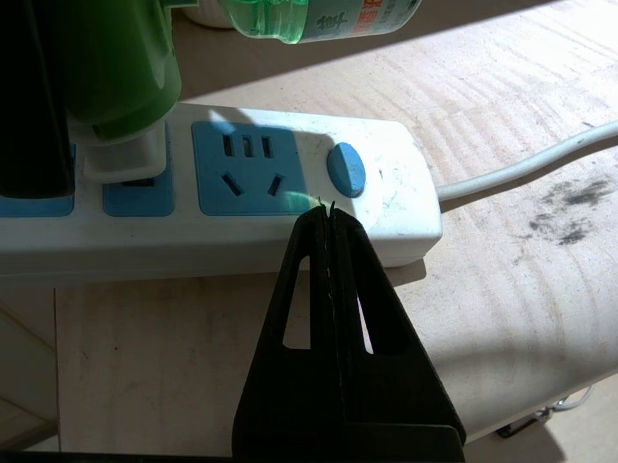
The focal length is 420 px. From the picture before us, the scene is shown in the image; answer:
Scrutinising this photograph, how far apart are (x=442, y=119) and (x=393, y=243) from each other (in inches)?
5.52

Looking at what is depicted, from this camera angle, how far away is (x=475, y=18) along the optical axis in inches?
12.95

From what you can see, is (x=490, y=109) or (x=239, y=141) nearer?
(x=239, y=141)

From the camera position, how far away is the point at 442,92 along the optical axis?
11.07 inches

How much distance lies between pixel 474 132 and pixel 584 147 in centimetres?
5.8

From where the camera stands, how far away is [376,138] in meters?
0.174

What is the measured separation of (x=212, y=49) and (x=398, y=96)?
0.147 metres

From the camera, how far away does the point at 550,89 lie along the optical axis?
28.0cm

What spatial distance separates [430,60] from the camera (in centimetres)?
30.2

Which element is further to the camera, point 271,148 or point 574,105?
point 574,105

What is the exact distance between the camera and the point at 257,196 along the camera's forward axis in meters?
0.141

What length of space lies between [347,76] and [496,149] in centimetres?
11.1

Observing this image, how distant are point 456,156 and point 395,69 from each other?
0.295ft

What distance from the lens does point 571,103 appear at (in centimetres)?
27.1

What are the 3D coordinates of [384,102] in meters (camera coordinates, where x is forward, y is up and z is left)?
(0.276, 0.084, -0.049)

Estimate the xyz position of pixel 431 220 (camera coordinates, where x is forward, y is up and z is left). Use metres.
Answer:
(0.164, 0.004, -0.047)

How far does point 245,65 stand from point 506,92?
180mm

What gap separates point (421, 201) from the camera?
167mm

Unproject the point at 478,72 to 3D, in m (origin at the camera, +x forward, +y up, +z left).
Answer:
(0.293, 0.110, -0.117)

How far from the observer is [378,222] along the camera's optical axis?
154 mm
